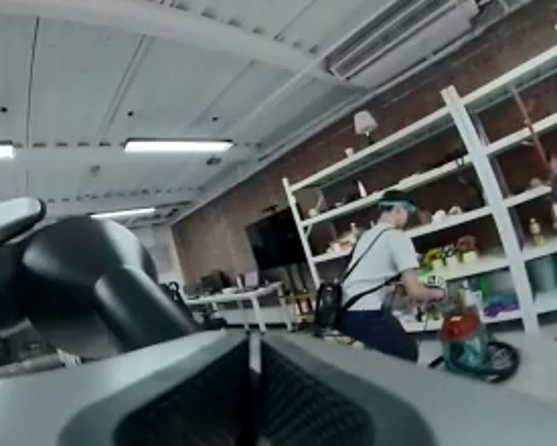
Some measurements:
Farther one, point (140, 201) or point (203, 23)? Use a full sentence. Of the pair point (140, 201) and point (203, 23), the one farther out is point (140, 201).
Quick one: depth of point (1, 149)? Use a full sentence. Point (1, 149) is at a depth of 1.76 meters.
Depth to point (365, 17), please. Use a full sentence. Seen from the camera, point (365, 17) lies at a depth of 2.30 meters.
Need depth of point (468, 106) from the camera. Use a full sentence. Measured from the camera, point (468, 106) is 2.18 meters away.
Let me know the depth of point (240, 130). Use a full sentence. From where the picture was taken, point (240, 130) is about 3.63 meters away.
